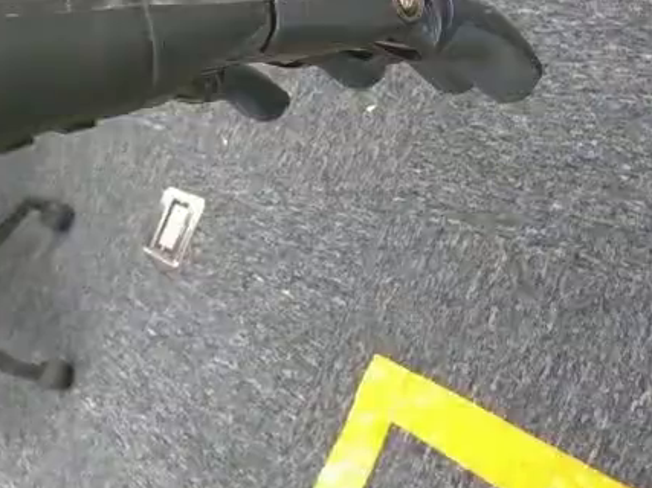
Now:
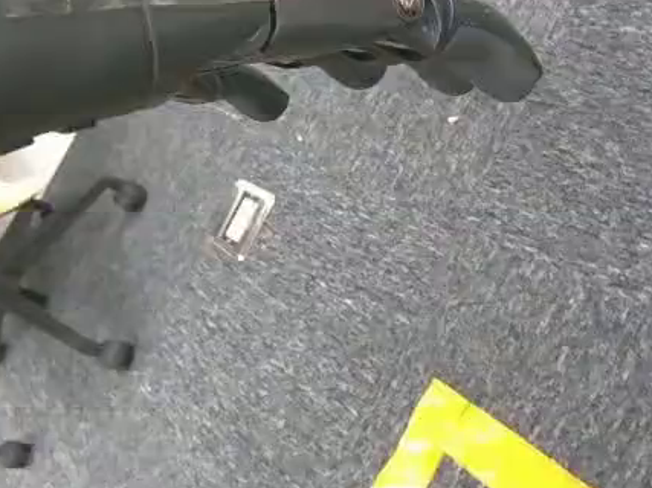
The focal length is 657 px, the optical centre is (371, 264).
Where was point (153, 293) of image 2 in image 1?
[88, 309]
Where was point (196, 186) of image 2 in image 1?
[124, 199]
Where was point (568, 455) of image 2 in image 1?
[506, 406]
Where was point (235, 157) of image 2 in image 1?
[162, 167]
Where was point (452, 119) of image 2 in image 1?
[371, 108]
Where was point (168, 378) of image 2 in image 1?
[112, 391]
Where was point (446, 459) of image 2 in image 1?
[393, 428]
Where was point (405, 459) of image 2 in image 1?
[354, 434]
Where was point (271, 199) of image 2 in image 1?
[201, 203]
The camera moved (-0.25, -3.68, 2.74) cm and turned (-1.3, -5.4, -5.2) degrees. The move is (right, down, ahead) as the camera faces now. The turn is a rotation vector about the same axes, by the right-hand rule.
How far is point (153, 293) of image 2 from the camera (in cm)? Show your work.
Match in image 1: (88, 309)
Lens distortion: small
Corrected for the turn = (88, 309) rotated by (1.3, 5.4, 5.2) degrees = (157, 271)
Shift in y = 271 - 293 = -22 px
Pixels from centre = 271 - 264 = 7 px
Depth = (focal length * move down - pixels from centre * move ahead) / shift = (657 * (-3.68) - 7 * 2.74) / (-22) = (-2417.76 - 19.18) / (-22) = -2436.94 / (-22) = 110.8 cm
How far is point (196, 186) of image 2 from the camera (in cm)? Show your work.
Match in image 1: (124, 199)
Lens distortion: small
Corrected for the turn = (124, 199) rotated by (1.3, 5.4, 5.2) degrees = (199, 167)
Shift in y = 167 - 186 = -19 px
Pixels from centre = 167 - 264 = -97 px
Depth = (focal length * move down - pixels from centre * move ahead) / shift = (657 * (-3.68) - (-97) * 2.74) / (-19) = (-2417.76 - (-265.78)) / (-19) = -2151.98 / (-19) = 113.3 cm
